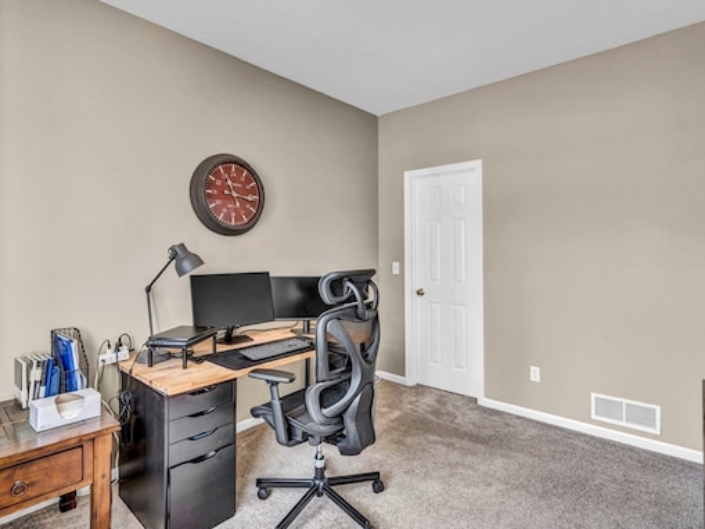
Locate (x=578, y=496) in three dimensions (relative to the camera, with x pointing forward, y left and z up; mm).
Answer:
(2207, -1188, -1222)

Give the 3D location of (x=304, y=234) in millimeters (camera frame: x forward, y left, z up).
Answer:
(3384, 405, 249)

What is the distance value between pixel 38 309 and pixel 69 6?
1.58 metres

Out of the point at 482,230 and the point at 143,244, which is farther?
the point at 482,230

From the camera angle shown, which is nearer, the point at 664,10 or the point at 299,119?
the point at 664,10

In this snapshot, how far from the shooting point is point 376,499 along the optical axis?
216 cm

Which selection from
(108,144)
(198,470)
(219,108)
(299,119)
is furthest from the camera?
(299,119)

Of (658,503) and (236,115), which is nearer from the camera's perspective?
(658,503)

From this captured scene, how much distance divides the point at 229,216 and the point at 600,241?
102 inches

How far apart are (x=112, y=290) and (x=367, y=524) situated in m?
1.78

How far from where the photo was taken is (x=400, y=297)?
13.2ft

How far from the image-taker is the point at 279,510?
2065 mm

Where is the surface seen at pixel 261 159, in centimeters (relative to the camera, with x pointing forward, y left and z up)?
(303, 69, 78)

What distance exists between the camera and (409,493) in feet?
7.26

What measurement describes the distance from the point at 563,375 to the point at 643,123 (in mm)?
1817

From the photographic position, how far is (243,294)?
2.61 meters

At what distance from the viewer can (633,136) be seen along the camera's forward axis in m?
2.75

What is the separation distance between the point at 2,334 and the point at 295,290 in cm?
161

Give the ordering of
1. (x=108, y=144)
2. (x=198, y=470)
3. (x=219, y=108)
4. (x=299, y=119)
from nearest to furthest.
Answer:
(x=198, y=470), (x=108, y=144), (x=219, y=108), (x=299, y=119)

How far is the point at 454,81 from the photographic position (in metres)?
3.30

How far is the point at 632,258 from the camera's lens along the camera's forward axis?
2.78m

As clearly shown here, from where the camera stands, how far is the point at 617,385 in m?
2.86

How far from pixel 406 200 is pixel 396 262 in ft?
2.02
